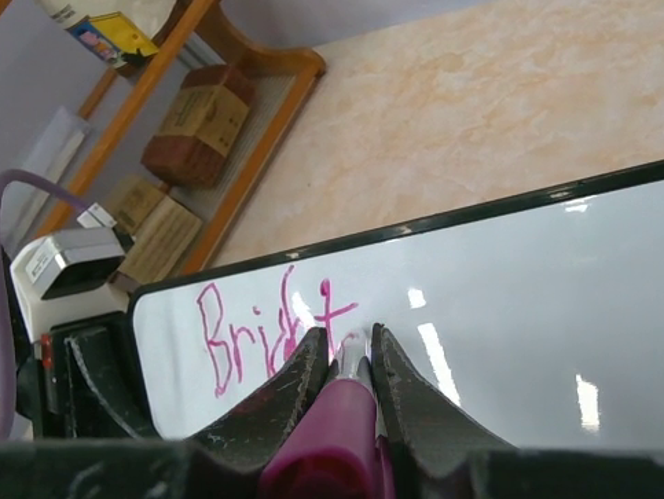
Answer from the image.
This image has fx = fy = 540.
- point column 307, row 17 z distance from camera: 72 cm.
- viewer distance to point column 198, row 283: 29 cm.
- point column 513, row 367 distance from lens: 18 cm.
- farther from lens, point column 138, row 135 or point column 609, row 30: Point column 138, row 135.
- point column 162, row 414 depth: 32 cm.
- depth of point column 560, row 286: 17 cm.
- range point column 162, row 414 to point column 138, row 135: 55 cm.
